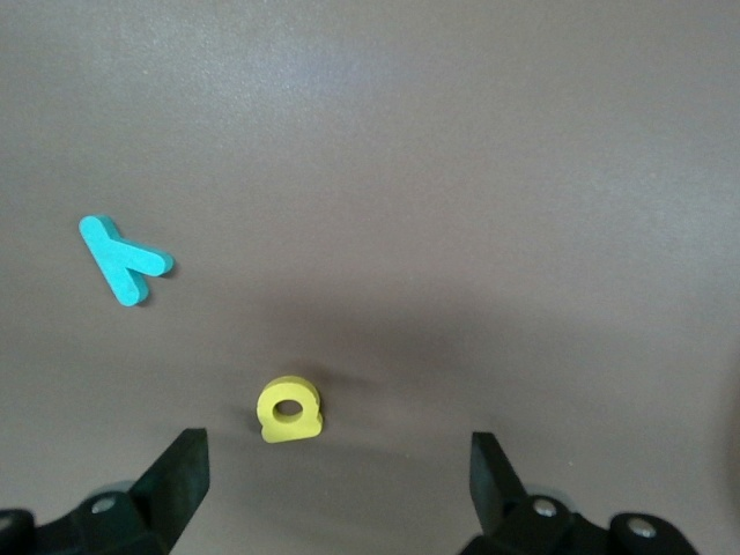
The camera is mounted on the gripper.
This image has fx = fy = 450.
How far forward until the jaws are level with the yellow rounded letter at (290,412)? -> 0.02 metres
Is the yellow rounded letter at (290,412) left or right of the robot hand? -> left
